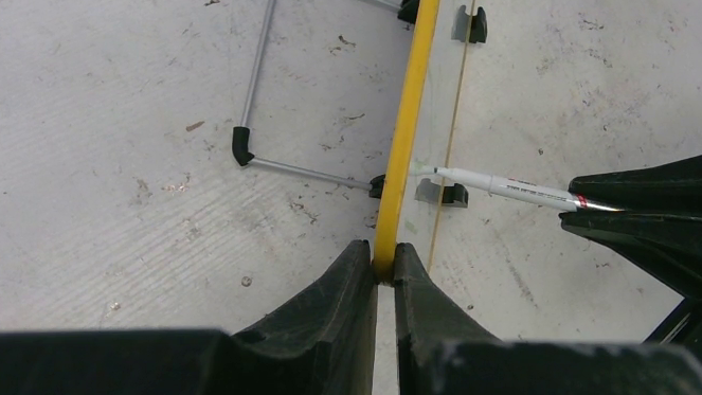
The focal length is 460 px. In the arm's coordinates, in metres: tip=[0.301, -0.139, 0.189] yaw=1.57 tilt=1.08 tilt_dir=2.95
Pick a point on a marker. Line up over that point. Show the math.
Marker: at (545, 196)
Spot straight below the gripper: (305, 262)
Error right in the image ≈ 0.104 m
Error up in the image ≈ 0.033 m
Image right, in the arm's axes = (cos(yaw), sin(yaw)) = (cos(1.57), sin(1.57)) = (0.001, 1.000)
Image up, in the arm's axes = (-sin(yaw), cos(yaw)) = (-1.000, 0.001)
Move = error right × image right + error up × image up = 0.104 × (0.001, 1.000) + 0.033 × (-1.000, 0.001) = (-0.033, 0.104) m
Target = tip + move = (0.301, -0.139) + (-0.033, 0.104) = (0.268, -0.035) m
Length of the move = √((-0.033)² + 0.104²) = 0.109 m
Lined up before moving (within 0.02 m)? 0.109 ≥ 0.02, so no
